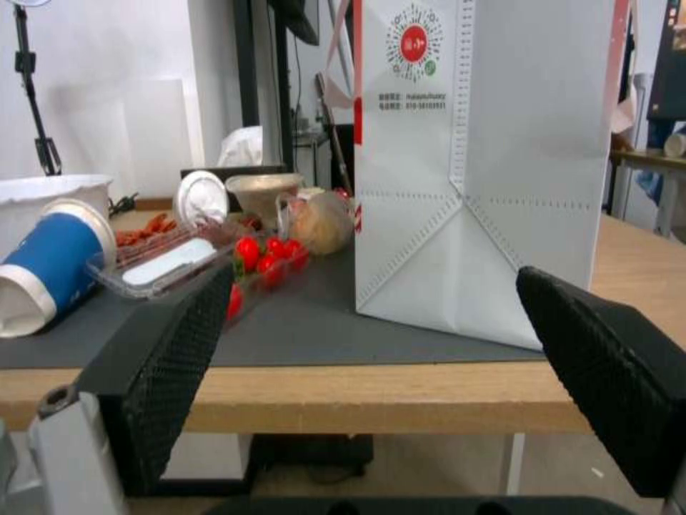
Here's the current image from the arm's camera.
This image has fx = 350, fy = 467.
As seen in the photo, which lies farther from the camera: pixel 69,237 or pixel 597,146?
Looks like pixel 69,237.
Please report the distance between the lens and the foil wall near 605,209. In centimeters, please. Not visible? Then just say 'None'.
None
Do you have the bag in sight?
Yes.
